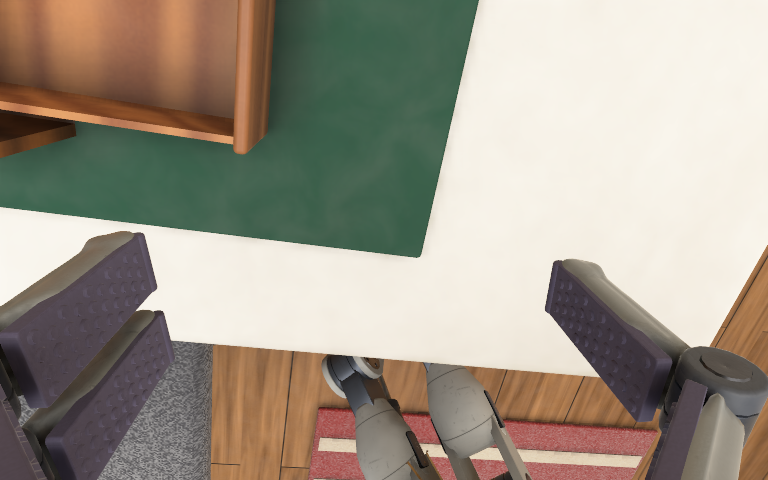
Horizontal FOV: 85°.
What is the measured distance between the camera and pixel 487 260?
0.352 m

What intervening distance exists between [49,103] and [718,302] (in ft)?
1.747

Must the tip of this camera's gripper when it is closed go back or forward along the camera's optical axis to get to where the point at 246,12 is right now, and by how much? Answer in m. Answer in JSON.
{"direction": "forward", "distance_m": 0.070}

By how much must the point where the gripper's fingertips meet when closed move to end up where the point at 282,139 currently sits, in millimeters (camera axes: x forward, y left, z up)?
(160, 63, 86)

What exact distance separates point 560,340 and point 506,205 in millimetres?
151

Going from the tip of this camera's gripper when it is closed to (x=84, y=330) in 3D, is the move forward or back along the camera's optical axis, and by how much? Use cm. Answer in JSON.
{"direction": "back", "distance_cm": 3.9}

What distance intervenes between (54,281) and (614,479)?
2037mm

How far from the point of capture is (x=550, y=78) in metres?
0.298

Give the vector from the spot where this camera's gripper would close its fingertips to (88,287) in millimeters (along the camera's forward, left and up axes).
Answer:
(-38, 59, 5)

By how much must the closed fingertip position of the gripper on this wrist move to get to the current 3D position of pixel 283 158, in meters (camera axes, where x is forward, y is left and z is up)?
(0.165, 0.064, 0.074)

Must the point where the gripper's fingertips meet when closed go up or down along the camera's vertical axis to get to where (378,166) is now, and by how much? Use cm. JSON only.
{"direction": "up", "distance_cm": 6.9}

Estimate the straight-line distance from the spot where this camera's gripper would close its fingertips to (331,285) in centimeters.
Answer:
22.2

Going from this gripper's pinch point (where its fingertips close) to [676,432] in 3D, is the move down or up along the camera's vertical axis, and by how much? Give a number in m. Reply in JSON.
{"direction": "down", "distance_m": 0.017}

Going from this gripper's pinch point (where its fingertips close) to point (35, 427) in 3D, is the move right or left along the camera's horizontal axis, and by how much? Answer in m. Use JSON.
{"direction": "left", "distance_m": 0.066}

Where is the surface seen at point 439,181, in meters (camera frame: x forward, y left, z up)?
(0.321, -0.042, 0.045)

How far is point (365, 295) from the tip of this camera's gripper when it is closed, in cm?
22.7

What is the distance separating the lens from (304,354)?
1.302 metres

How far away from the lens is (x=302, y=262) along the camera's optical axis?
1.113 ft

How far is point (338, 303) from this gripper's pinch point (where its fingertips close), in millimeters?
231

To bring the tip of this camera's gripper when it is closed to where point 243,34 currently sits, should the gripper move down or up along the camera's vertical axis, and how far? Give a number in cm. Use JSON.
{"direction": "up", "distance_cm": 11.7}
